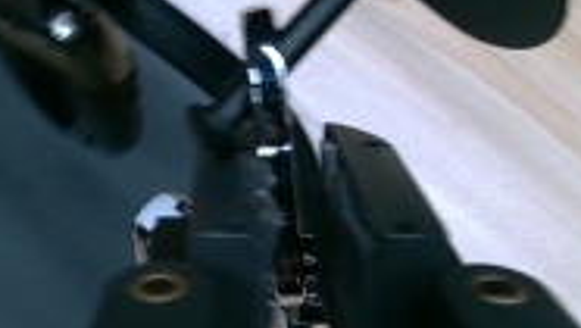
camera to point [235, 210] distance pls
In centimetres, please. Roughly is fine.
9 centimetres.
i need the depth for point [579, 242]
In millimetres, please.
298 millimetres.
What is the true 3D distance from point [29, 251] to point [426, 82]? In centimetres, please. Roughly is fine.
18 centimetres.
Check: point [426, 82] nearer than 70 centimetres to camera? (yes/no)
Yes.
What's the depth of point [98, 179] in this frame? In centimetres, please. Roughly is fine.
27 centimetres.
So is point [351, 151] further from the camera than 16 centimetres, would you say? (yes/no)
No.
